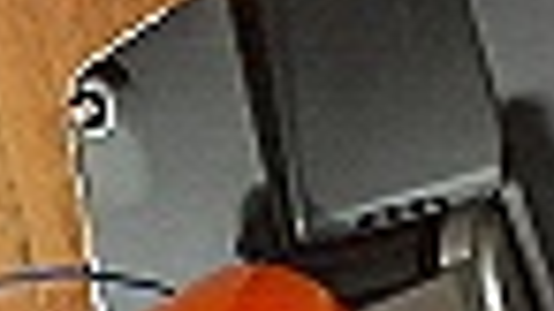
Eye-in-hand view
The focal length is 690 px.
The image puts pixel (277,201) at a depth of 0.557 metres.
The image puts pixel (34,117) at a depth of 1.143 metres.
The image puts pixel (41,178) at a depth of 1.140 metres.
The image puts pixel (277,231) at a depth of 0.552 metres.
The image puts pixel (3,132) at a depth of 1.188 metres.
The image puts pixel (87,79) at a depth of 0.667 metres.
